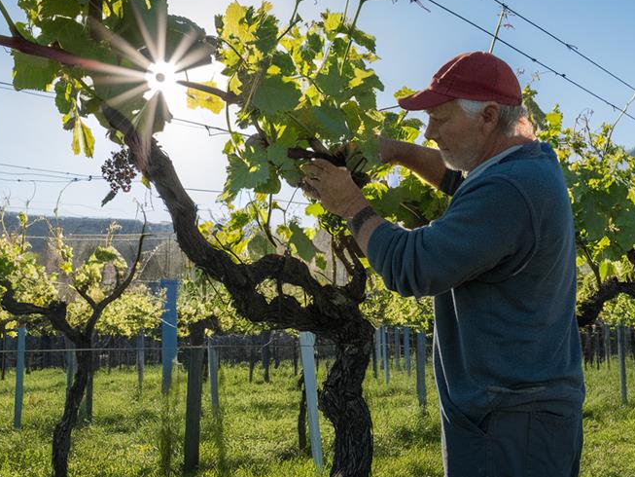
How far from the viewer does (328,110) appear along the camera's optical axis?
2.18 metres

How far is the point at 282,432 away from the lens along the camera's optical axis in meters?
10.7

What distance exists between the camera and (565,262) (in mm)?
1903

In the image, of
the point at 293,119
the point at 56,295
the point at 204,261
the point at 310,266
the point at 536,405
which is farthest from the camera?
the point at 56,295

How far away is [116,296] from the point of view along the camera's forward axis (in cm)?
751

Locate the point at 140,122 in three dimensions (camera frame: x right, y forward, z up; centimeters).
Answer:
(-49, 202, 33)

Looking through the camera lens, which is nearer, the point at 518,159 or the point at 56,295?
the point at 518,159

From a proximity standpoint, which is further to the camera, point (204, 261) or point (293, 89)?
point (204, 261)

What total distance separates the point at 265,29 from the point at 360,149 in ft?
1.56

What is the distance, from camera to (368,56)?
2527 millimetres

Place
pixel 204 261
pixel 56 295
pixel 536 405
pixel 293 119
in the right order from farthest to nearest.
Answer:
pixel 56 295 → pixel 204 261 → pixel 293 119 → pixel 536 405

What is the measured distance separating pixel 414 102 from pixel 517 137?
0.32m

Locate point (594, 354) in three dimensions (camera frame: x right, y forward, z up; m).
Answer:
(12.13, 30.52, -5.09)

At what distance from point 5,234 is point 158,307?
721cm

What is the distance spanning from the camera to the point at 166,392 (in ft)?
31.1

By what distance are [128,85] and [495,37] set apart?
1388mm

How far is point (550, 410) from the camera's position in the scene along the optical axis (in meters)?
1.81

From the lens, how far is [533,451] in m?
1.79

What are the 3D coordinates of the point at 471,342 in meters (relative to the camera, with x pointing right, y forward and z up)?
(0.41, 1.85, -0.27)

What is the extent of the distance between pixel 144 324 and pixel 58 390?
2385 mm

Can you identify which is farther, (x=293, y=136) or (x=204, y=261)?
(x=204, y=261)

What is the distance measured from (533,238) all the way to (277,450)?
818 cm

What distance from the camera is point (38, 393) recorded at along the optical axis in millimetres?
15753
